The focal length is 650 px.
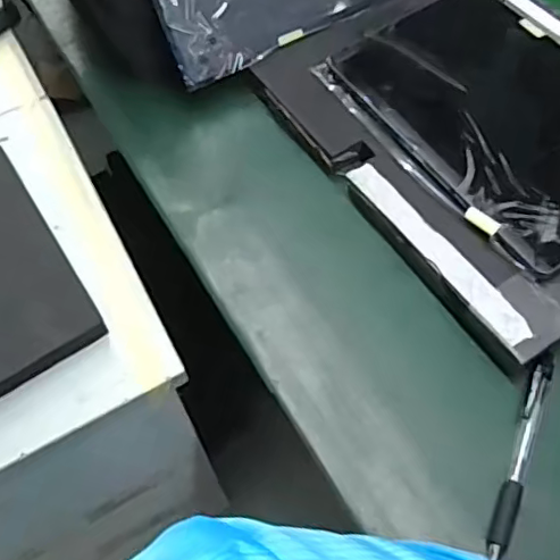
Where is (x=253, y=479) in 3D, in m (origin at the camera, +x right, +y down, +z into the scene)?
(-0.042, 0.313, 1.066)

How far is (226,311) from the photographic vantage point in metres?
0.46

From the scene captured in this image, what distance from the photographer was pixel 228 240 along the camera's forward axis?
0.50 metres

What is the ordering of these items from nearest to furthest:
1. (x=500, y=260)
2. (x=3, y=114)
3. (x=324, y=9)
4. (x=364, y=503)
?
(x=364, y=503)
(x=500, y=260)
(x=324, y=9)
(x=3, y=114)

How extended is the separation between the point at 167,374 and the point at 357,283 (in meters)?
0.20

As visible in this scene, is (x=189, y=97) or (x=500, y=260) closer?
(x=500, y=260)

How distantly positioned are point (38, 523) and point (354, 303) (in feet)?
1.42

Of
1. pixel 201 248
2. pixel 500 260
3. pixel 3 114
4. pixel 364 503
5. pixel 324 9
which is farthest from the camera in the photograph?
pixel 3 114

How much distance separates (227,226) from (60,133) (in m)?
0.34

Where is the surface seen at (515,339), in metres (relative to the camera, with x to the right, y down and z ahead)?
(0.150, 0.037, 0.422)

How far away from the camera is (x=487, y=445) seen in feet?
1.37

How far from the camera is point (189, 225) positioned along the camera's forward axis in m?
0.50

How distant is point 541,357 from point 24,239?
18.58 inches

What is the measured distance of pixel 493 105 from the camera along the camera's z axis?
0.50 m

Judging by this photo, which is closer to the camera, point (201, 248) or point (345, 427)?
point (345, 427)

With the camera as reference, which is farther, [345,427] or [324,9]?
[324,9]

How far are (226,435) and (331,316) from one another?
0.65 meters

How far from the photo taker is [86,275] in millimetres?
620

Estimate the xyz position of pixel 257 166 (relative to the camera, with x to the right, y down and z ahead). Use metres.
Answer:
(-0.019, -0.096, 0.539)

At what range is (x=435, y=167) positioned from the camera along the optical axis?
1.561 ft

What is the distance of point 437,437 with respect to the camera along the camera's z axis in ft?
1.39

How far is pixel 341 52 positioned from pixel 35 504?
52.9 cm

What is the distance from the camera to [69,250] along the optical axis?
635 mm
